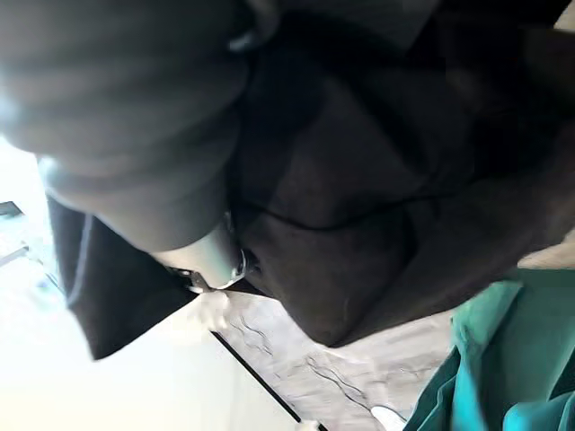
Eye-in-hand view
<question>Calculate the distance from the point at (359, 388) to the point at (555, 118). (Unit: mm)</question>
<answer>Taking depth into account, the point at (359, 388) and the point at (555, 118) are 1627 mm apart.</answer>
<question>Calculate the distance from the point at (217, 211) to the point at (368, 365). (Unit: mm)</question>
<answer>Taking depth into account, the point at (217, 211) and the point at (368, 365) are 1475 mm apart.</answer>
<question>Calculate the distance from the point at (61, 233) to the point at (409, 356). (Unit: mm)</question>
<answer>Taking depth into account, the point at (61, 233) and the point at (409, 356) are 1373 mm apart.</answer>
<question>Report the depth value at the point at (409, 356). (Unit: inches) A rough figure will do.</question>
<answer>Seen from the camera, the point at (409, 356) lies at a depth of 46 in.</answer>
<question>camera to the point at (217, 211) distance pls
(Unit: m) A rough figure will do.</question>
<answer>The distance between the lens and the point at (217, 211) is 0.09 m.</answer>
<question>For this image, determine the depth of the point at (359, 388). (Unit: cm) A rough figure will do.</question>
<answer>Looking through the camera, the point at (359, 388) is about 144 cm away.</answer>
